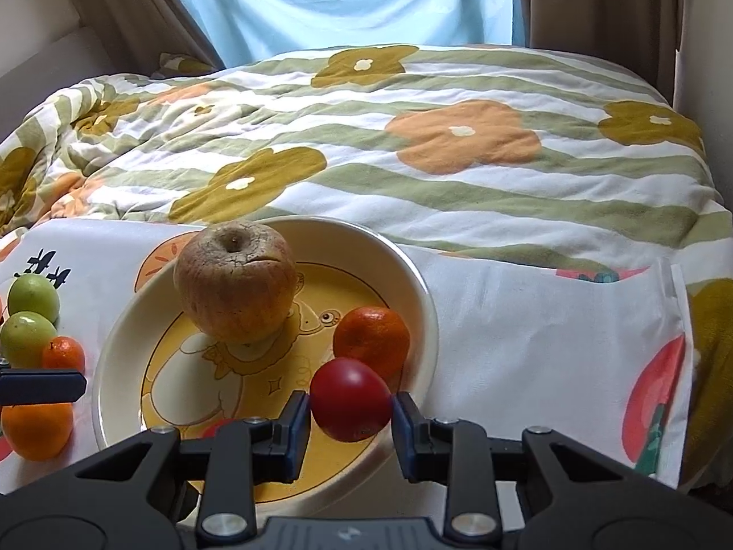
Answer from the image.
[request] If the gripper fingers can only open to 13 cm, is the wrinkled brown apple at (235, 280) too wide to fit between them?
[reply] no
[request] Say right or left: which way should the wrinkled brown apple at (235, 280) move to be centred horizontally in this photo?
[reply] right
